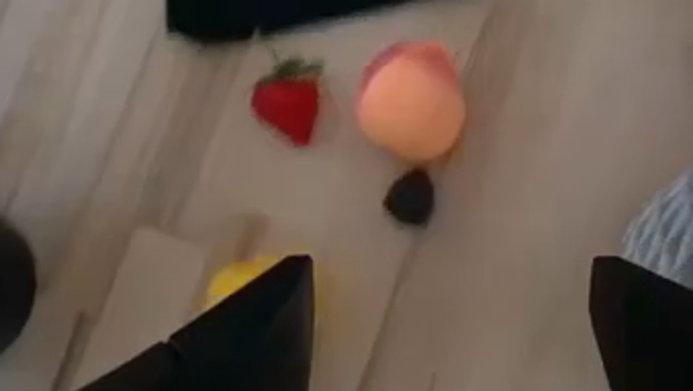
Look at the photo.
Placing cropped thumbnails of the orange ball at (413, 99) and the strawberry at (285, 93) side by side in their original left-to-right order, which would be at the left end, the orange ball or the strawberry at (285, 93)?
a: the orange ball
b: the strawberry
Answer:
b
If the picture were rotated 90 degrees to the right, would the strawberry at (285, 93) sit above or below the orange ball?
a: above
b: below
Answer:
a
